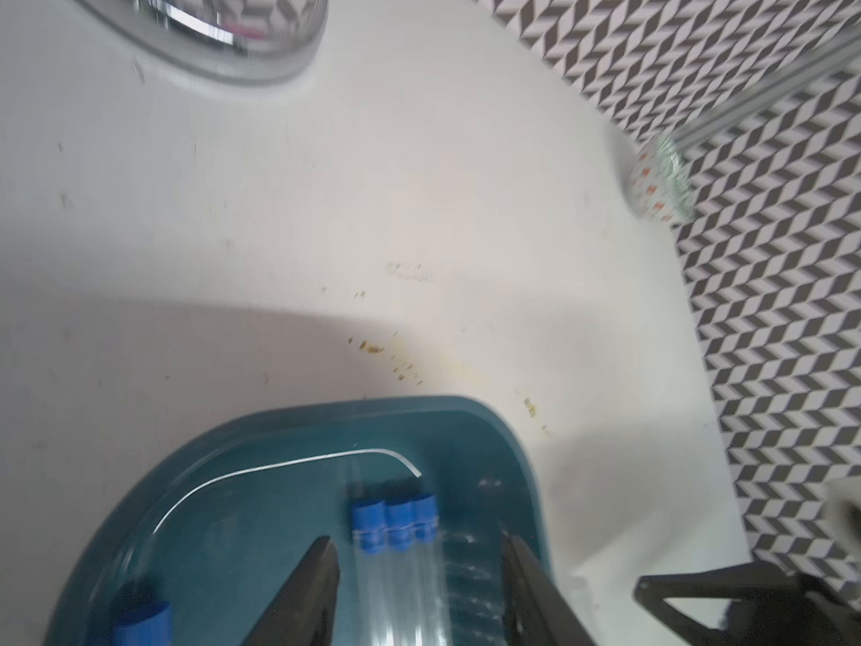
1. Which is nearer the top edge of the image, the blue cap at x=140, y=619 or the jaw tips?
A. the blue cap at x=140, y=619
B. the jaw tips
B.
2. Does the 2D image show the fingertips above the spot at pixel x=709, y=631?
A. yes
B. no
A.
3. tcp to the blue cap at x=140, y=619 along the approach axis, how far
0.6 centimeters
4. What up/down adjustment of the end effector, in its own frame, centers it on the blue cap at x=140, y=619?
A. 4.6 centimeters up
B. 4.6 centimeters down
B.
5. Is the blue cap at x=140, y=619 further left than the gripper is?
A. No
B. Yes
B.
